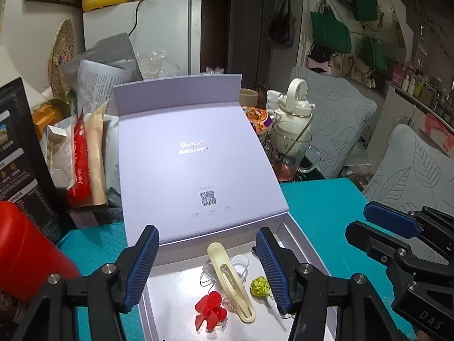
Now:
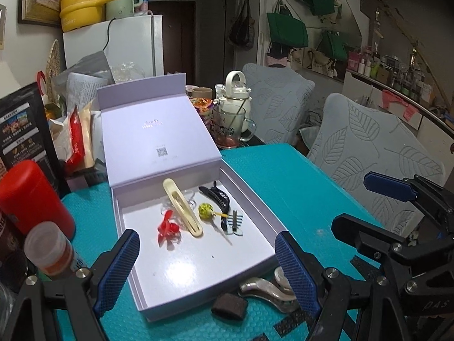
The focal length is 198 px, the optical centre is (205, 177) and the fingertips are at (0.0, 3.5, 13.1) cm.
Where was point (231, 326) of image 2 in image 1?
out of view
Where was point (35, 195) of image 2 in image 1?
[21, 261]
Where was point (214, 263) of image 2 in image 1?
out of view
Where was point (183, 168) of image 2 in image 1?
[237, 227]
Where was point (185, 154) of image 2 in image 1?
[242, 204]
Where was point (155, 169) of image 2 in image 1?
[198, 226]
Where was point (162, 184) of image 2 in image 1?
[206, 248]
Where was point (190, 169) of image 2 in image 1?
[246, 227]
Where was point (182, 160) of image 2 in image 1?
[237, 214]
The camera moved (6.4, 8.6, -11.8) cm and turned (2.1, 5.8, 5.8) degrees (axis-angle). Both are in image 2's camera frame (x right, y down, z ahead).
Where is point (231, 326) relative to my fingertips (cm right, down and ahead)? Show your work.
In image 1: out of view, so can't triangulate
Depth by eye ≈ 20.0 cm
Right of the camera ≈ 3.4 cm
Down from the camera ≈ 19.1 cm
From the fingertips = (right, down, depth) - fingertips = (3.4, 19.1, 20.0) - (0.0, 3.5, 13.1) = (3.4, 15.6, 6.9) cm
If I closed now, would that point be between the fingertips? no
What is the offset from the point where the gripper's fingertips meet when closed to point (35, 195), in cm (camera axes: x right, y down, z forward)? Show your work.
In image 1: (21, 261)
Lens distortion: too large to triangulate
Depth by eye ≈ 21.2 cm
Right of the camera ≈ -25.1 cm
Down from the camera ≈ 2.7 cm
From the fingertips = (right, down, depth) - fingertips = (-25.1, 2.7, 21.2) - (0.0, 3.5, 13.1) = (-25.1, -0.8, 8.1) cm
If I closed now, would that point be between the fingertips? no
